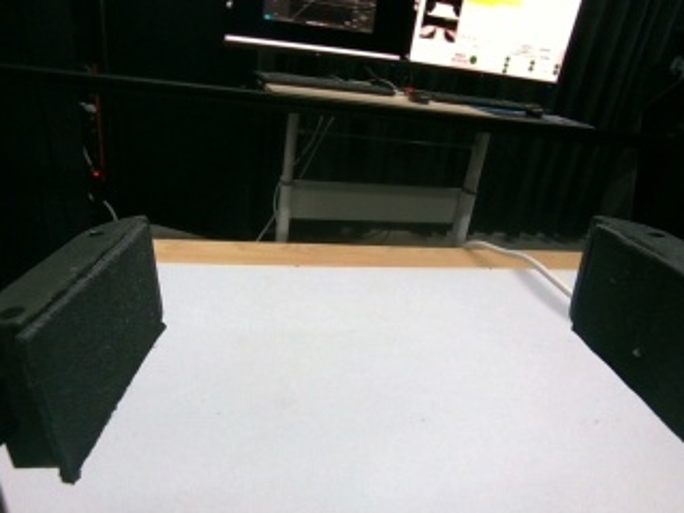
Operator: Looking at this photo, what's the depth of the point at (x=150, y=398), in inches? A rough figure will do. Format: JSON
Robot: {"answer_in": 10}
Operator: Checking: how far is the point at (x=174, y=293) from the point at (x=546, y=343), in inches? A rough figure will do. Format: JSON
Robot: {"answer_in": 12}
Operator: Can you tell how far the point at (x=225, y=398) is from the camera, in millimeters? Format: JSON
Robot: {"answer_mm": 262}
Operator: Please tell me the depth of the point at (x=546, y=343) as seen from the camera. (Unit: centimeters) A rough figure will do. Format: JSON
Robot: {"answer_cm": 37}
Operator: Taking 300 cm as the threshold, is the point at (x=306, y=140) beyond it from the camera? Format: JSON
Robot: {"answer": false}
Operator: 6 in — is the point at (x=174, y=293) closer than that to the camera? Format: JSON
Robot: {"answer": false}
